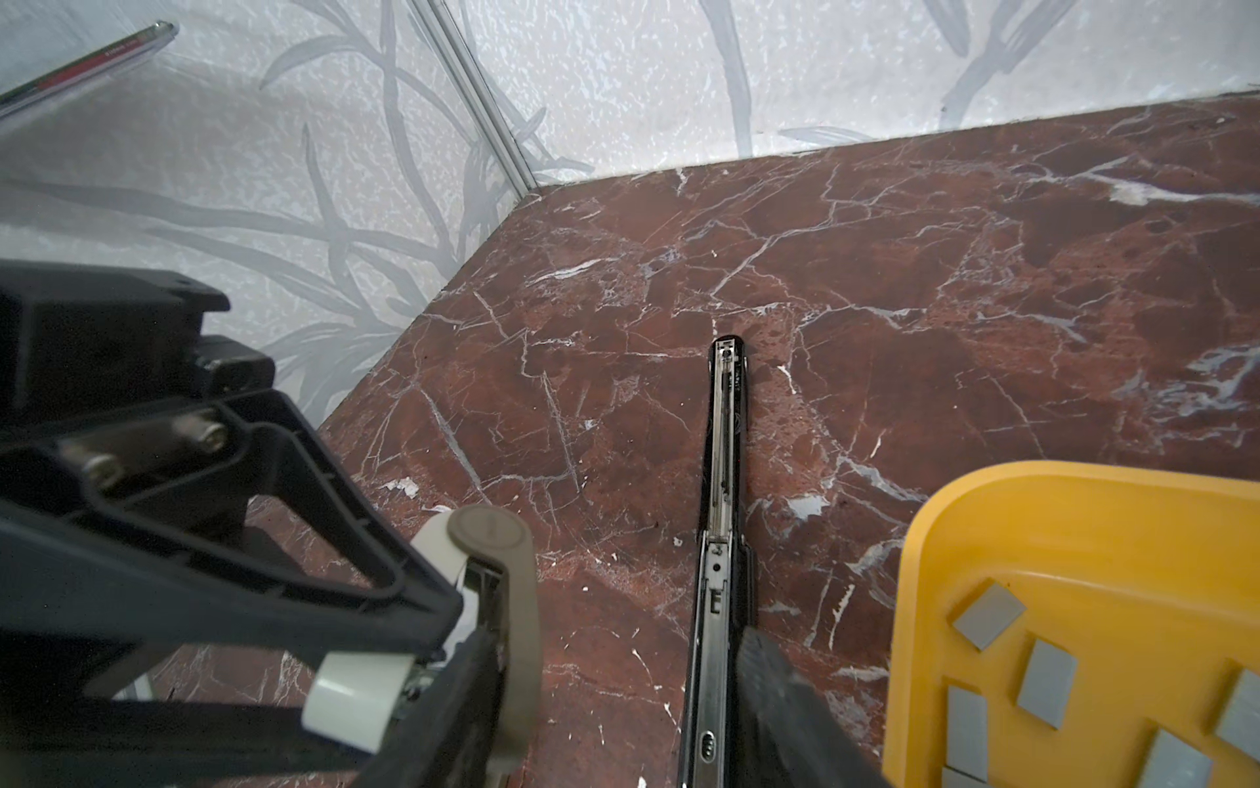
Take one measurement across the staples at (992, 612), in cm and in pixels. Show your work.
True size ~ 2.7 cm
Edges: (966, 638), (1011, 594)
Size in the image = sqrt((1011 - 966)**2 + (638 - 594)**2) = 63 px
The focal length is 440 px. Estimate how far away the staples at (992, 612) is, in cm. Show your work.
Distance = focal length * true size / size in the image = 440 * 2.7 / 63 = 18.9 cm
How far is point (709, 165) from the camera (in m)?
0.537
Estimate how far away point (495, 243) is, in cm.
66.0
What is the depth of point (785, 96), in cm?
48.3
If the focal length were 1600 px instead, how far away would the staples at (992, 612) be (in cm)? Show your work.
Distance = focal length * true size / size in the image = 1600 * 2.7 / 63 = 68.6 cm
